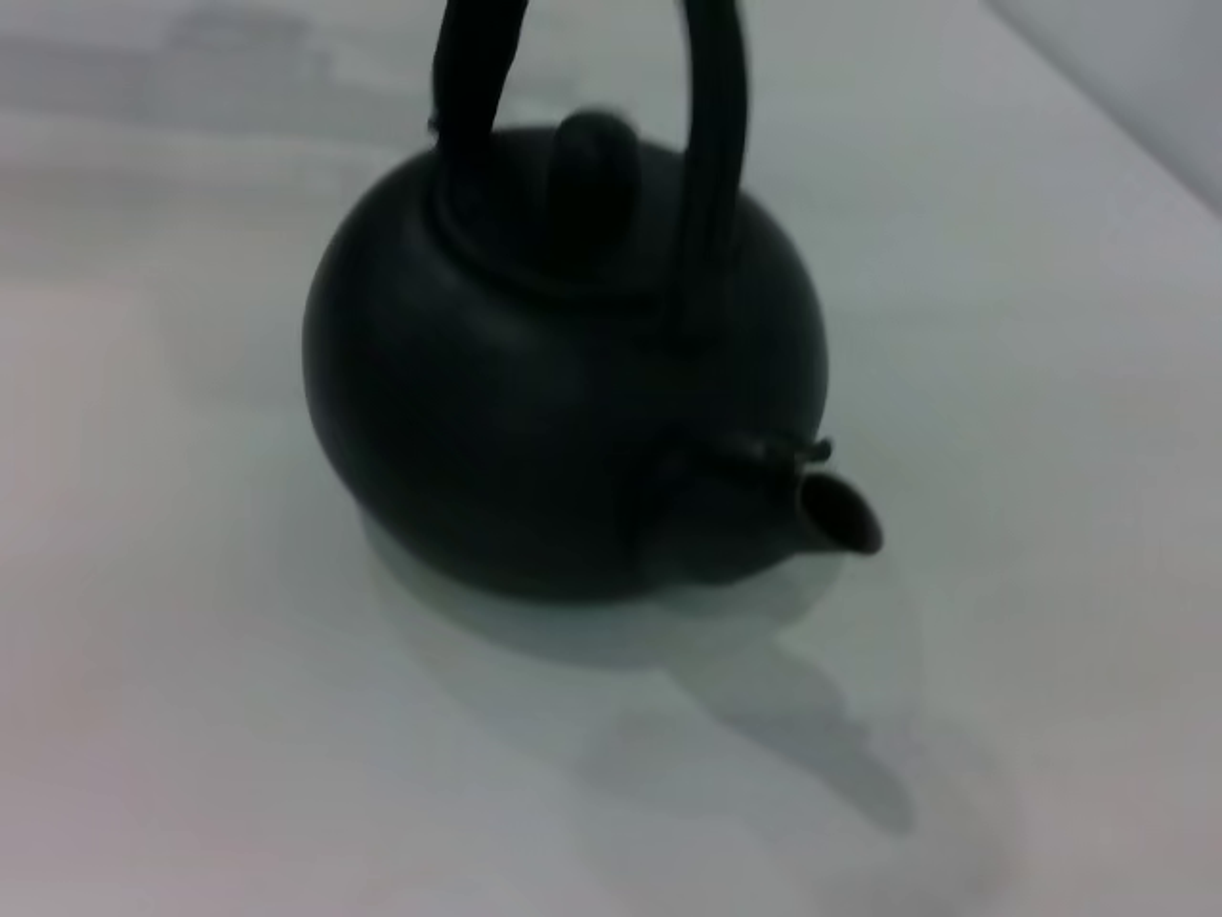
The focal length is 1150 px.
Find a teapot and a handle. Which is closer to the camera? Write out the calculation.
Teapot: at (566, 344), depth ~ 23.6 cm
Handle: at (718, 52), depth ~ 20.8 cm
Comparison: 20.8 < 23.6
Answer: handle
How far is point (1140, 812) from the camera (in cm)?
27.3
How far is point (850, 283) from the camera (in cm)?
41.7
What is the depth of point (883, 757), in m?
0.28
